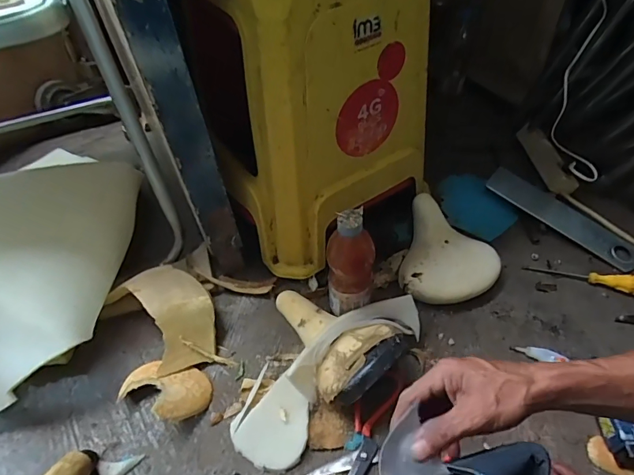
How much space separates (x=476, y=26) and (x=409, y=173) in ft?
1.681

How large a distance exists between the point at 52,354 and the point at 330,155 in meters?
0.445

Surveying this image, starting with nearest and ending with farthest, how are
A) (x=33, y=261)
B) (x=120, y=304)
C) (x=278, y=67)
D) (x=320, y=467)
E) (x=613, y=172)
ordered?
(x=278, y=67) → (x=320, y=467) → (x=33, y=261) → (x=120, y=304) → (x=613, y=172)

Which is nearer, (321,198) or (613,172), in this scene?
(321,198)

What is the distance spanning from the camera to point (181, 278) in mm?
672

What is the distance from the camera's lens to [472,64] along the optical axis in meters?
1.079

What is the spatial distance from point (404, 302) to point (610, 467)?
345 mm

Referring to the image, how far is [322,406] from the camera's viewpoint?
0.600 meters

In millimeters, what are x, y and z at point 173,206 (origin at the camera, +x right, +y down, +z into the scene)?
(-235, -53, 718)

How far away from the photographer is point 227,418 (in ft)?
1.981

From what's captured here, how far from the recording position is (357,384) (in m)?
0.539

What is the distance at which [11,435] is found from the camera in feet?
1.979

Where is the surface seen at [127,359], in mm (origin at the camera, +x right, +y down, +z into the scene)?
(-282, 184, 663)

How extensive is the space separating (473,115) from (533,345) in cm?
57.1

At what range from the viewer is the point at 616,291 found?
2.308 feet

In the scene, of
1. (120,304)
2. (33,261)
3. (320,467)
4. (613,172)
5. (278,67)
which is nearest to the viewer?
(278,67)

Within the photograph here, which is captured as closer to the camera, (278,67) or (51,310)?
(278,67)

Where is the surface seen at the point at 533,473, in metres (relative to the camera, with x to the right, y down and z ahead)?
(0.162, 0.175, 0.303)

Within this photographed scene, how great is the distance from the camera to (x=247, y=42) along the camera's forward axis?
49.1 centimetres

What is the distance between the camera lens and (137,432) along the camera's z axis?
1.965ft

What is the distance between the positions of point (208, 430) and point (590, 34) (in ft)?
3.086

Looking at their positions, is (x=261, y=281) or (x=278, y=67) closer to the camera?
(x=278, y=67)

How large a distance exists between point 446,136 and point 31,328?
0.829 metres
